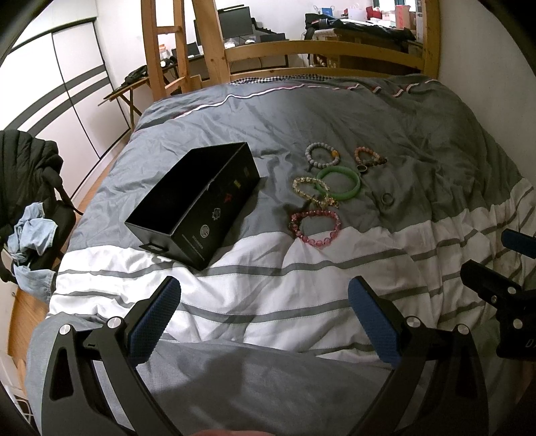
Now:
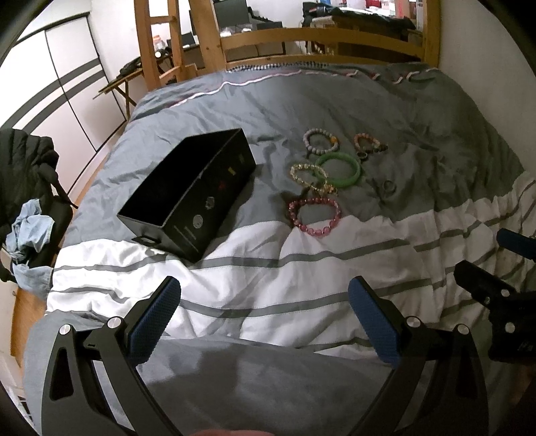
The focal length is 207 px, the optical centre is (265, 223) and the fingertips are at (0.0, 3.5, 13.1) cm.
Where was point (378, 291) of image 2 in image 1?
[377, 294]
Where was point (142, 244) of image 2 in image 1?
[149, 251]
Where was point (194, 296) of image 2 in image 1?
[200, 303]
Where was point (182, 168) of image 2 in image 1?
[188, 179]
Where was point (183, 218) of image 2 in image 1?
[190, 227]
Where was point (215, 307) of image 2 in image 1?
[220, 312]
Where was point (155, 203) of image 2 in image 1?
[163, 212]
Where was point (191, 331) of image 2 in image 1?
[196, 335]
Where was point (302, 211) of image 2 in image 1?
[304, 223]
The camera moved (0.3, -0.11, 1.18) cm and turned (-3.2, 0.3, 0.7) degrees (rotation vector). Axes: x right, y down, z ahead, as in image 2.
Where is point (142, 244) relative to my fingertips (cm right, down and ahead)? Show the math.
Same point in image 1: (149, 251)
Lens distortion: too large to triangulate
Depth ~ 23.7 cm
Right of the camera ~ -16.2 cm
Down from the camera ~ 2.8 cm
Offset = (right, down, depth) - fingertips = (-16.2, 2.8, 23.7) - (0.0, 3.5, 13.1) = (-16.2, -0.7, 10.6) cm
Is that point where the fingertips would close? no
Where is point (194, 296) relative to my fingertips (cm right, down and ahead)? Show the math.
Same point in image 1: (200, 303)
Lens distortion: small
Corrected for the turn = (200, 303) rotated by (3.2, -0.3, -0.7) degrees = (201, 291)
Parallax in x = 201 - 194 = 7 px, too small to triangulate
Depth ~ 18.6 cm
Right of the camera ~ -7.0 cm
Down from the camera ~ 7.2 cm
Offset = (right, down, depth) - fingertips = (-7.0, 7.2, 18.6) - (0.0, 3.5, 13.1) = (-7.0, 3.7, 5.5) cm
Is that point where the fingertips would close? no
